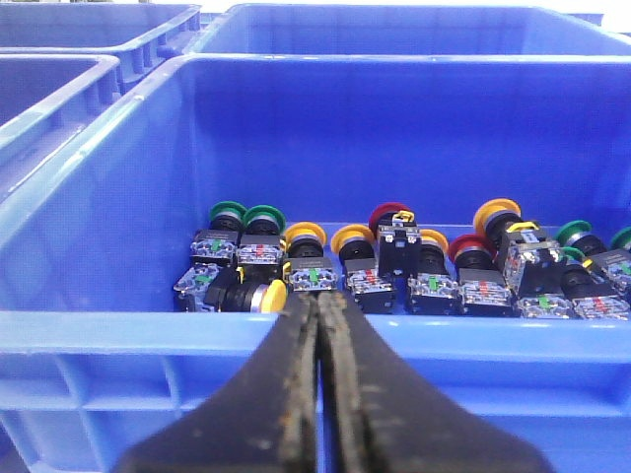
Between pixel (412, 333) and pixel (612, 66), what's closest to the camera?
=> pixel (412, 333)
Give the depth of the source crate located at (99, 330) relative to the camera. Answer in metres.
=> 0.137 m
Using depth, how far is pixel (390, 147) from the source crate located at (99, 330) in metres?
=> 0.331 m
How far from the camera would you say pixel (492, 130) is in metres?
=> 0.420 m
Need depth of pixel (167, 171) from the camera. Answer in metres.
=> 0.344 m
